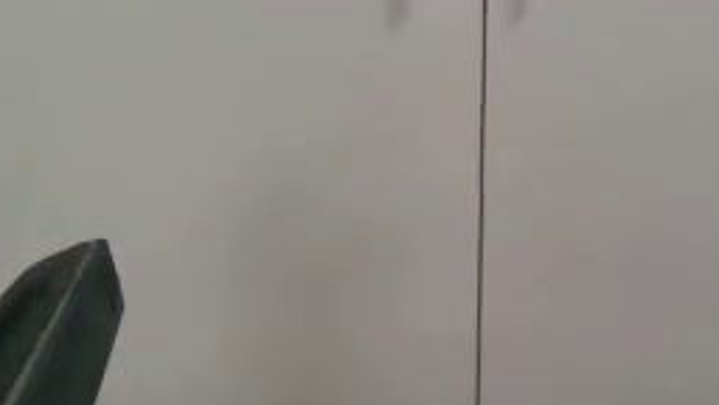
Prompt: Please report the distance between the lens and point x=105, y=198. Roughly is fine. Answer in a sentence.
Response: In this image, the depth of point x=105, y=198 is roughly 697 mm.

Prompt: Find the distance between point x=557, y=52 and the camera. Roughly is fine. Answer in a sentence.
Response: Along the camera's viewing axis, point x=557, y=52 is 644 mm out.

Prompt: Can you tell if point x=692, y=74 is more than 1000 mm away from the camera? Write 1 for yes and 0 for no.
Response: 0

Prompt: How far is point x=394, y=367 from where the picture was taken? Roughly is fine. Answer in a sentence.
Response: The camera's distance to point x=394, y=367 comes out to 789 mm.

